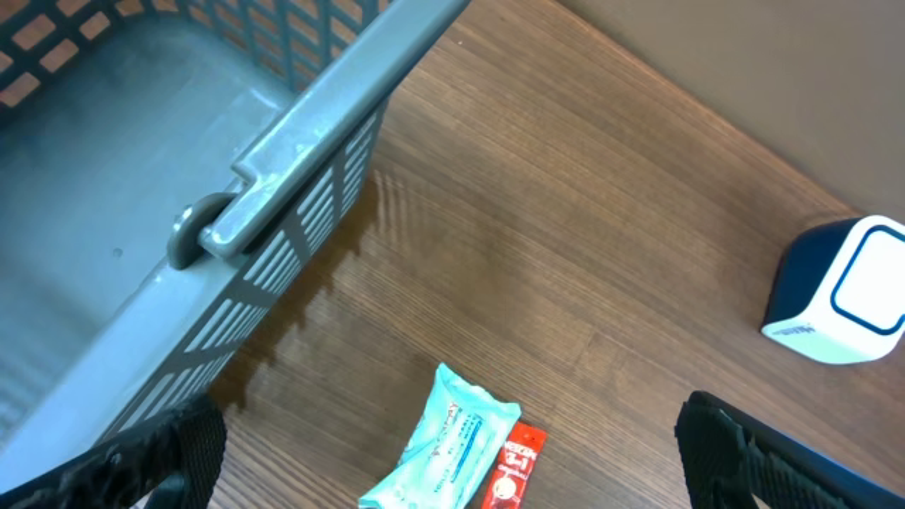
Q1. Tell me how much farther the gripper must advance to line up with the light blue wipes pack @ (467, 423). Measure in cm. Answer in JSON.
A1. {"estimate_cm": 19.7}

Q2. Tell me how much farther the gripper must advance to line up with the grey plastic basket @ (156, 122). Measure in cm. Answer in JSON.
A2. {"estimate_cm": 30.1}

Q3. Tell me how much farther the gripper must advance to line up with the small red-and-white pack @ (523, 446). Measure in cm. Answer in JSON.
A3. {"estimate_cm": 20.0}

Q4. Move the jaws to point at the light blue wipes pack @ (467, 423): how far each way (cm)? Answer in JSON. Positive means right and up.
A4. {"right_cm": 1.1, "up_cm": -20.7}

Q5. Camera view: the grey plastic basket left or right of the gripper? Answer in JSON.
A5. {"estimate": "left"}

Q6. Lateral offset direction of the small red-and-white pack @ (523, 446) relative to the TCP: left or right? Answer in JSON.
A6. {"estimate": "right"}

